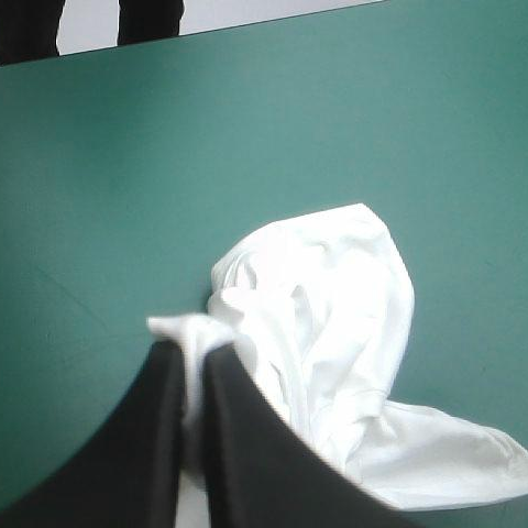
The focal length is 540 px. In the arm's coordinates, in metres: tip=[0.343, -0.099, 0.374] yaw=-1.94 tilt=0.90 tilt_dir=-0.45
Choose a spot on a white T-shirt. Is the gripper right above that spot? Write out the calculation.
White T-shirt: at (329, 314)
Going straight down, the gripper lands at: (153, 504)
Error right in the picture ≈ 0.135 m
Error up in the picture ≈ 0.130 m
Picture right, in the arm's axes = (cos(yaw), sin(yaw)) = (cos(-1.94), sin(-1.94)) = (-0.361, -0.933)
Picture up, in the arm's axes = (-sin(yaw), cos(yaw)) = (0.933, -0.361)
Move = error right × picture right + error up × picture up = 0.135 × (-0.361, -0.933) + 0.130 × (0.933, -0.361) = (0.073, -0.173) m
Goal = tip + move = (0.343, -0.099) + (0.073, -0.173) = (0.416, -0.272) m
Length of the move = √(0.073² + (-0.173)²) = 0.188 m
Lined up (within 0.02 m)? 0.188 ≥ 0.02, so no
